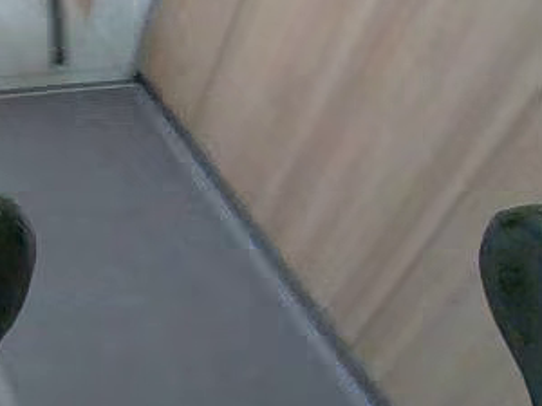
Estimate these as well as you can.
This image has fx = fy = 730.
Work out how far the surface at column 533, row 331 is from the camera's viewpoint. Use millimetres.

95

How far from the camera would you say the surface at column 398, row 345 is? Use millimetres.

954

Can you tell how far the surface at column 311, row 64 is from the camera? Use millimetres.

979

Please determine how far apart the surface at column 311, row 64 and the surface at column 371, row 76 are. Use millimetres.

106

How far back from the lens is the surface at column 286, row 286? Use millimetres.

1046

